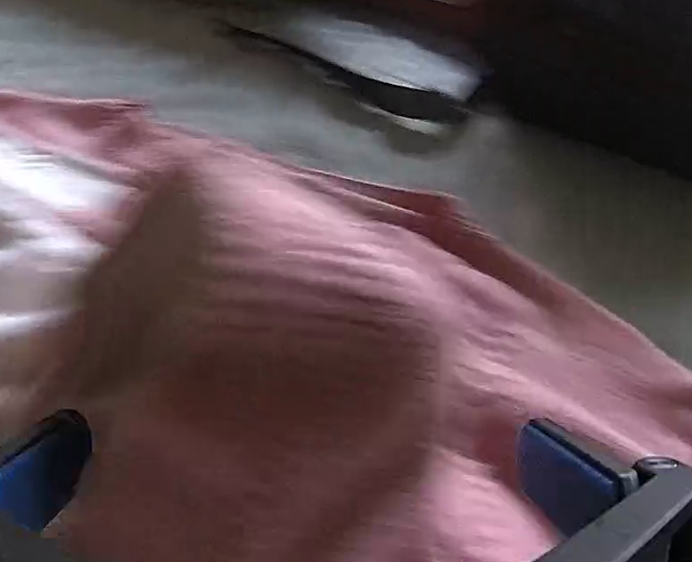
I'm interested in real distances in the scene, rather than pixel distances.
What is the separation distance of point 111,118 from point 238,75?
0.127 metres

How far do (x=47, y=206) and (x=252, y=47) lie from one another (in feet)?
1.081

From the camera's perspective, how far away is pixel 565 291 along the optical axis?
1.095 ft

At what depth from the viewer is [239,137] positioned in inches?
15.34

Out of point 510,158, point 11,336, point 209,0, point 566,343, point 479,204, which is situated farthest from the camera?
point 209,0

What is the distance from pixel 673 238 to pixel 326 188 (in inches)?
10.78

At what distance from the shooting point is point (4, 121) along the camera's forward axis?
326 millimetres

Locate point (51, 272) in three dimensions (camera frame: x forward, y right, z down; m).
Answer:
(0.190, -0.090, -0.002)

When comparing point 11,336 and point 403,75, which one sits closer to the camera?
point 11,336

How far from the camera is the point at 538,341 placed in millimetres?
306

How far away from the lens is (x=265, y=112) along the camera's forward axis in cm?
42.0

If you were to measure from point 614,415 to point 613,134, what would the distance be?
1.006 ft

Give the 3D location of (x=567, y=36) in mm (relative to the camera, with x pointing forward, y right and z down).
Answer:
(430, 159, -171)

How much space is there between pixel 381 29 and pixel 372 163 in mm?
243

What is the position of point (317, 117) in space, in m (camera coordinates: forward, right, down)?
(0.434, -0.019, -0.109)

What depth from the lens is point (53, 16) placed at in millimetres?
460

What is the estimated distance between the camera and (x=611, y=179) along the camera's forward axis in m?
0.493

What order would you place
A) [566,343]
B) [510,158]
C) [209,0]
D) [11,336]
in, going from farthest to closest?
[209,0], [510,158], [566,343], [11,336]

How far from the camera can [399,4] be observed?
568 mm

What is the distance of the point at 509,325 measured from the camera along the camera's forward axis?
1.009 ft

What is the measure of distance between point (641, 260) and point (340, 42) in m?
0.305

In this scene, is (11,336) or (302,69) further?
(302,69)
